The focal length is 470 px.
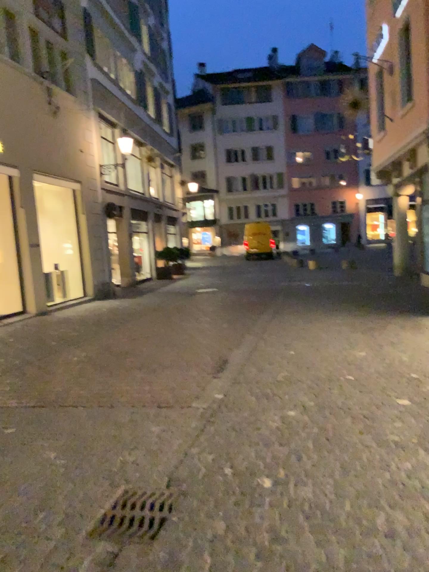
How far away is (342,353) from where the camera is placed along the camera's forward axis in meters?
4.98

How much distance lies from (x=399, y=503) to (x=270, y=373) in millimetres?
2372

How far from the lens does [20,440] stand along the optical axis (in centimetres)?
352

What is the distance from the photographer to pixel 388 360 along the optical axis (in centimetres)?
462

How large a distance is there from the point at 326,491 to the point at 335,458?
41 centimetres

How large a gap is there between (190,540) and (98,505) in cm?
63

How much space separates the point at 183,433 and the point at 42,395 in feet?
5.99

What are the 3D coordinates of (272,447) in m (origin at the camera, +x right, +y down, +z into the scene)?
(0.39, 1.11, 3.11)

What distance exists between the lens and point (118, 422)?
12.4 ft

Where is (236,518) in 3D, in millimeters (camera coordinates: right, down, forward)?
(116, 1188, 2328)

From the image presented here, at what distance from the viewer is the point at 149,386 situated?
460 centimetres

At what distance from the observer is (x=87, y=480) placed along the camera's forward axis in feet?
9.30

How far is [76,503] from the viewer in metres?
2.58

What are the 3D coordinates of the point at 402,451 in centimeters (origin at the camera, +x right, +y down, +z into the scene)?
(116, 105, 287)

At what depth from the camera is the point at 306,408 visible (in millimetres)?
3707

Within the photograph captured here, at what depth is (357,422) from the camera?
3344 mm
